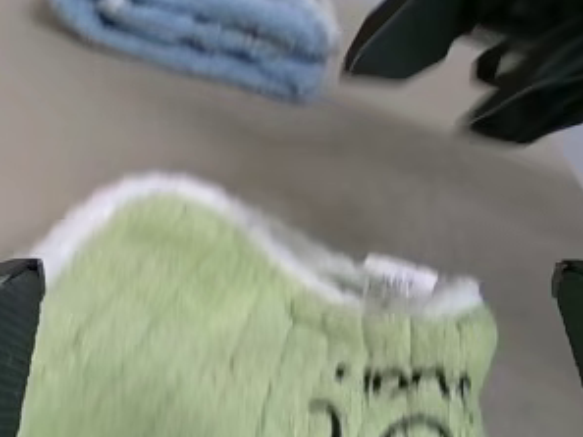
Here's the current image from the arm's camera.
Please tell me the depth of pixel (576, 273) as seen from the camera. [cm] A rough figure will do. Leave out the unit. 10
dist pixel (464, 238) to pixel (146, 251) (cm)? A rough figure will do. Leave out the unit. 20
what is distance of pixel (193, 112) to the camera
[cm] A rough figure will do. Leave out the unit. 40
Which sits closer to the camera, pixel (452, 355) or pixel (568, 289), in this frame? pixel (568, 289)
